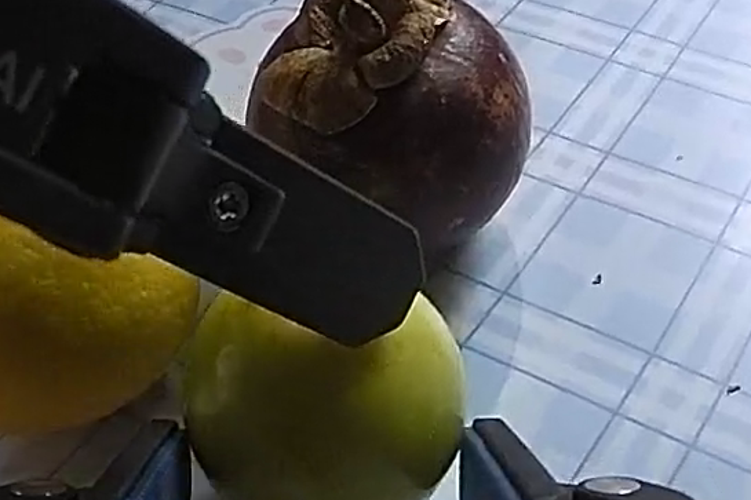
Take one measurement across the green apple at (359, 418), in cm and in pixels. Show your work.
True size ~ 3.8 cm
Opposite edges: (184, 416), (461, 420)
Apparent size = sqrt((461 - 184)**2 + (420 - 416)**2) = 277 px
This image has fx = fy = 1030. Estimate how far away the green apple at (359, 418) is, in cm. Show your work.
Distance from the camera = focal length * true size / apparent size = 1030 * 3.8 / 277 = 14.1 cm
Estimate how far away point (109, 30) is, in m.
0.07
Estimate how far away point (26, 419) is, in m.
0.18
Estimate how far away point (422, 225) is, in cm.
20.0
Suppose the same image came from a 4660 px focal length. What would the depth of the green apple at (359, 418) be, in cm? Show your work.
Distance from the camera = focal length * true size / apparent size = 4660 * 3.8 / 277 = 63.9 cm
